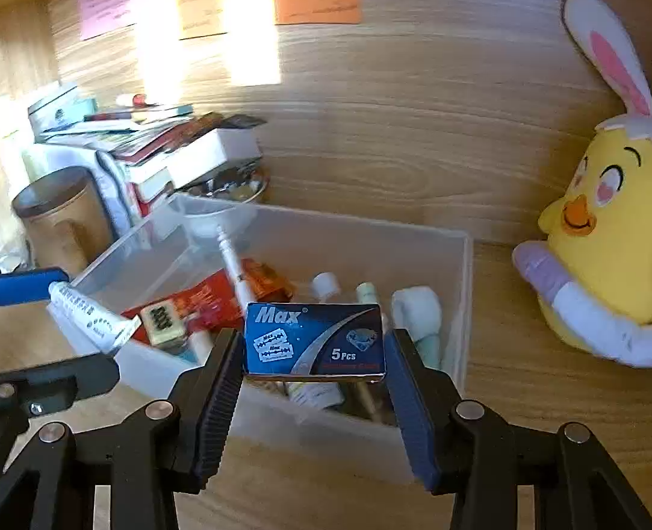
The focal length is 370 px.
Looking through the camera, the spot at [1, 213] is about 37.5 cm away.
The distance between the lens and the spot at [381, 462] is 16.9 cm.
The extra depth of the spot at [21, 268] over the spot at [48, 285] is 18.5 cm.
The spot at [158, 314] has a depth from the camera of 24.2 cm.
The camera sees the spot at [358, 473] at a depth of 19.2 cm.
